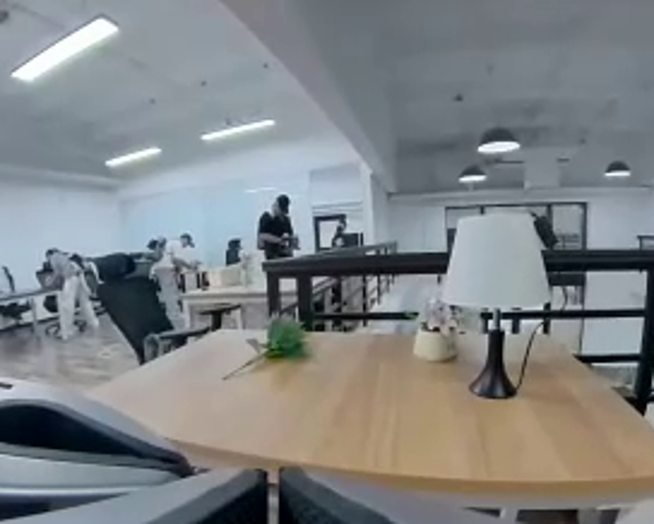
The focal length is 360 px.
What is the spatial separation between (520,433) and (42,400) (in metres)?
0.722

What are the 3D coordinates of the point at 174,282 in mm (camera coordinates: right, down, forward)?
(-2582, 332, 5808)

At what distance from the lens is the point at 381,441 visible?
0.615 metres

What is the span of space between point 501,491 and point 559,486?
8.8 cm

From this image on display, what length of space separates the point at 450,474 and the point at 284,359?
670 mm

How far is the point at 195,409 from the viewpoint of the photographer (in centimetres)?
75.0

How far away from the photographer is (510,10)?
3716mm

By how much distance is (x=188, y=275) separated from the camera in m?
5.802

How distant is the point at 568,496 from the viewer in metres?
0.443

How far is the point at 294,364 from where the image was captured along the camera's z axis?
1034 millimetres

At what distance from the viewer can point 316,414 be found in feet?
2.383

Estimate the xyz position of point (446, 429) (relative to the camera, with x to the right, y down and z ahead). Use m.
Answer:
(0.231, 0.310, 0.642)

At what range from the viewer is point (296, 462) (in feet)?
1.809

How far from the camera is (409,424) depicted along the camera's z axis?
0.670m

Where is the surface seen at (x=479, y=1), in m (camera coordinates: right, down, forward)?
(1.799, -2.942, 3.621)
